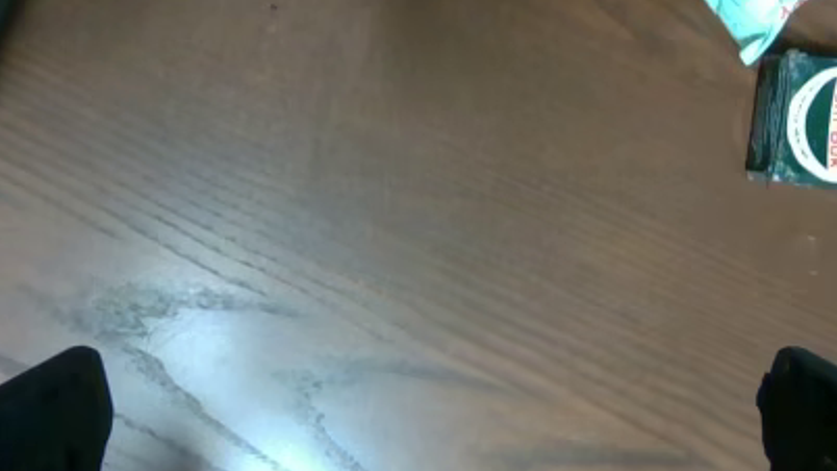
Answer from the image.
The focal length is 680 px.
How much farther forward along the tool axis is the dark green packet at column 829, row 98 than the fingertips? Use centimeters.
Around 23.0 centimetres forward.
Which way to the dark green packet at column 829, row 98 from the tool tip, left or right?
Right, as far as I can tell.
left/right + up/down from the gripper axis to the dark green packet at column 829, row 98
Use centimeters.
Move the gripper 19.2 centimetres right and 4.8 centimetres down.
